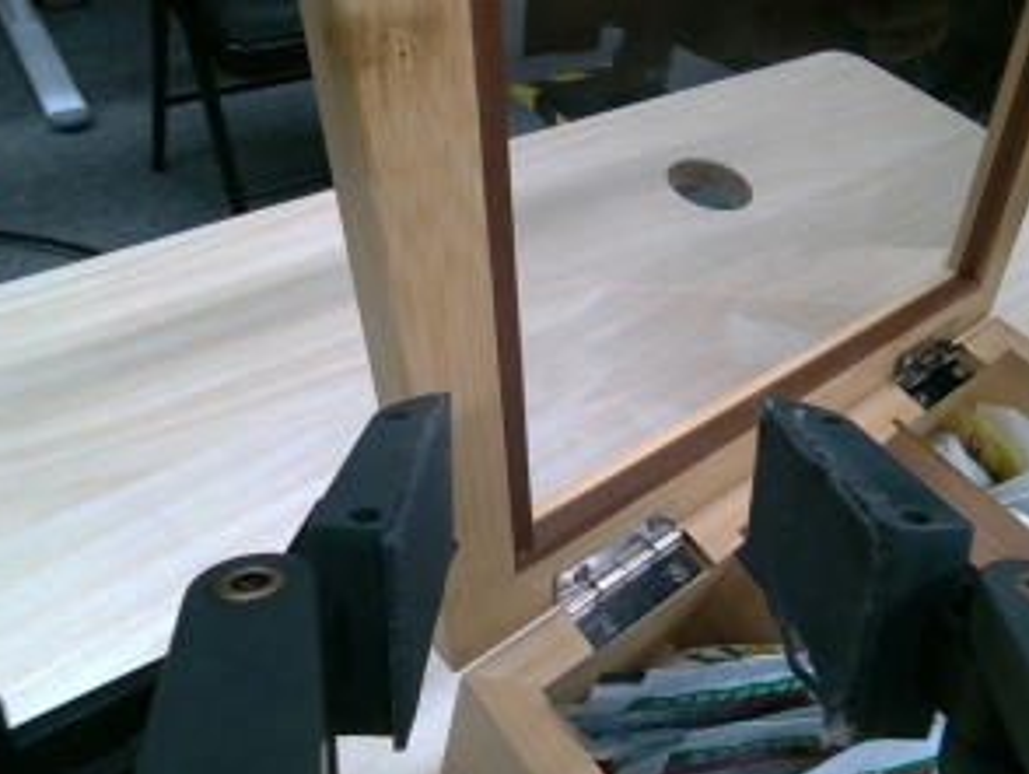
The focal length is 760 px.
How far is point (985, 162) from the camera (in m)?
0.228
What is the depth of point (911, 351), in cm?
23.7
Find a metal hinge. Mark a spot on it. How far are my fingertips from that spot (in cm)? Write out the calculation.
Where the fingertips would meet: pixel (611, 463), depth ≈ 11.2 cm
Metal hinge: pixel (617, 586), depth ≈ 17.7 cm
Ahead = object depth − fingertip depth = 17.7 − 11.2 = 6.5 cm
Right of the fingertips ≈ 0.8 cm
Down from the fingertips ≈ 3.3 cm
Distance = √(ahead² + right² + down²) = √(6.5² + 0.8² + 3.3²) = 7.3 cm
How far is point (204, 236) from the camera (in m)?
0.340
